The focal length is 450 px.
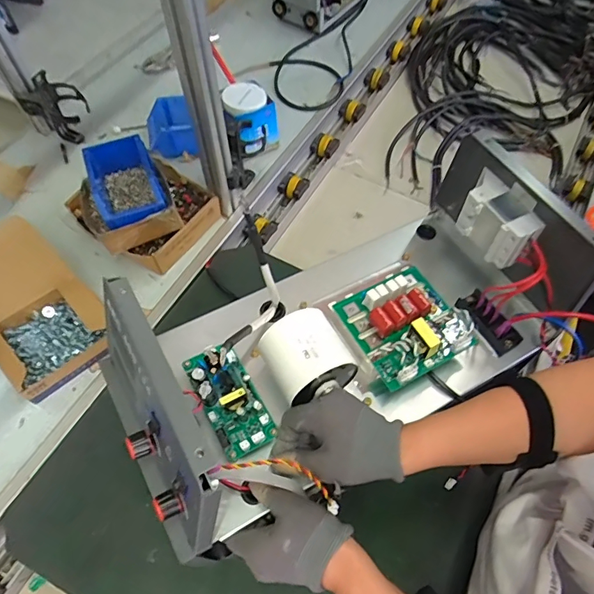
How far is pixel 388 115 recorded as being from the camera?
4.142ft

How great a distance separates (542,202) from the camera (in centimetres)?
44.9

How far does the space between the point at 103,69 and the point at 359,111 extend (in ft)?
2.199

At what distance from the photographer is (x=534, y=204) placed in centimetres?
46.4

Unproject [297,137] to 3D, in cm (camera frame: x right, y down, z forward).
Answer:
(0.7, -36.5, 109.3)

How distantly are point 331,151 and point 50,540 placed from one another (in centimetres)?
93.9

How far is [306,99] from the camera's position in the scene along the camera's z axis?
3.797 feet

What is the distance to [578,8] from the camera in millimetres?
1624

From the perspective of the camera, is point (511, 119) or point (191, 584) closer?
point (191, 584)

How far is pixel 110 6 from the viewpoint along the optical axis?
1416 mm

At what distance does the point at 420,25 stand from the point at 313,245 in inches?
36.52

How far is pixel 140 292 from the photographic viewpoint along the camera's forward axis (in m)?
0.849

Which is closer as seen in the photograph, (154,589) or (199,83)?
(154,589)

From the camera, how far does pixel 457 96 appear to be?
1304mm

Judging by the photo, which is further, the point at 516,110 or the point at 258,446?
the point at 516,110

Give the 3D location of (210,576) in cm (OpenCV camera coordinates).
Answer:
(-11.2, 37.0, 56.7)

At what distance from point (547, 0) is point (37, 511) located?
2.067m

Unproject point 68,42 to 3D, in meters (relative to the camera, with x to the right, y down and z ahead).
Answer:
(-0.605, -0.673, 1.335)

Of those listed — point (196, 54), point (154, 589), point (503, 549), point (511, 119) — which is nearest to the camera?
point (503, 549)

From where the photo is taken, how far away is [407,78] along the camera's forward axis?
1.337 meters

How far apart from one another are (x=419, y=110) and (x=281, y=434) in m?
1.150

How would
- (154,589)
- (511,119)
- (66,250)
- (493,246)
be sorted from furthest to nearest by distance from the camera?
(511,119)
(66,250)
(154,589)
(493,246)

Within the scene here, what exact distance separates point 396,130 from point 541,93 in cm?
48.4
